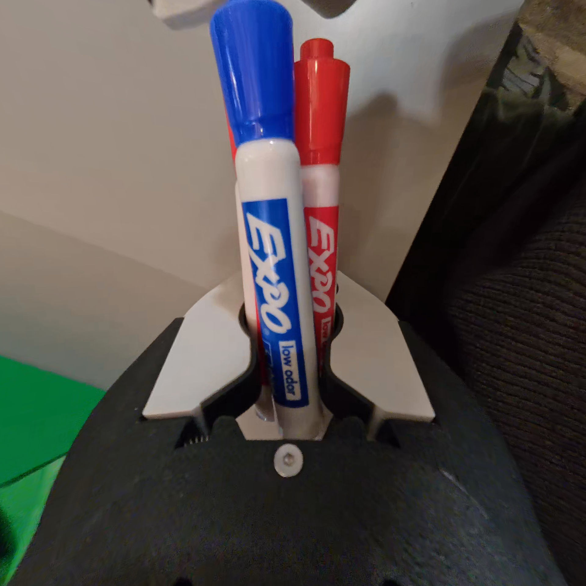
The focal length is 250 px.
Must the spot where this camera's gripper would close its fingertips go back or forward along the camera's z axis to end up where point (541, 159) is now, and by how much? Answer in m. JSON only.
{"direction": "forward", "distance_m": 0.057}

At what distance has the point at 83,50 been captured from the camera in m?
0.15

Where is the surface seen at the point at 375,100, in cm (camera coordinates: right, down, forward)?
(5.2, -12.2, 15.6)

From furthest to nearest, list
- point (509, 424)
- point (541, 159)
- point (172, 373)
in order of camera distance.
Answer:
point (541, 159), point (509, 424), point (172, 373)

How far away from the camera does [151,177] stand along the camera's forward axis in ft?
0.51

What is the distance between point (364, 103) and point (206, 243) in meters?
0.13

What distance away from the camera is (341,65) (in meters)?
0.06

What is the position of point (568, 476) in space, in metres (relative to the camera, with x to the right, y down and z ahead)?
(0.142, 0.095, 0.127)

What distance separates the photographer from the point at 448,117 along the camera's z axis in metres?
0.16

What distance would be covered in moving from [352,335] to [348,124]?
142 millimetres

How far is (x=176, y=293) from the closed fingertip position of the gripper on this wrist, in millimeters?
77

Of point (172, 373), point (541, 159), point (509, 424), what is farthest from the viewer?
point (541, 159)

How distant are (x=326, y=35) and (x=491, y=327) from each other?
8.19 inches

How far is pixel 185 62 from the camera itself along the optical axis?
15.2cm

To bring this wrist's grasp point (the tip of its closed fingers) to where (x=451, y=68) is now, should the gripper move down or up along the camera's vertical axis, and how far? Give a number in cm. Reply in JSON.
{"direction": "up", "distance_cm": 13.3}

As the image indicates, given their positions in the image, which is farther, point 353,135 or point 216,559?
point 353,135

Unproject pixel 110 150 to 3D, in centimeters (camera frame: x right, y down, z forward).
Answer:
(-11.4, -9.0, 15.4)

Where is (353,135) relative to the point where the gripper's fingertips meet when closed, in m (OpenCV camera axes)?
(0.040, -0.092, 0.013)

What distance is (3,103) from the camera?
151 mm

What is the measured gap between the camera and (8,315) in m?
0.16

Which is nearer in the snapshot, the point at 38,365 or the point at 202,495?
the point at 202,495

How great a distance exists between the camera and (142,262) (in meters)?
0.16

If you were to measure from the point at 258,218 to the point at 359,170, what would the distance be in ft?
0.41

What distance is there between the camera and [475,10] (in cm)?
15.3

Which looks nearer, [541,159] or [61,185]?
[61,185]

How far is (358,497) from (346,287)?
0.08 meters

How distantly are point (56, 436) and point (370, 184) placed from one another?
21.5 centimetres
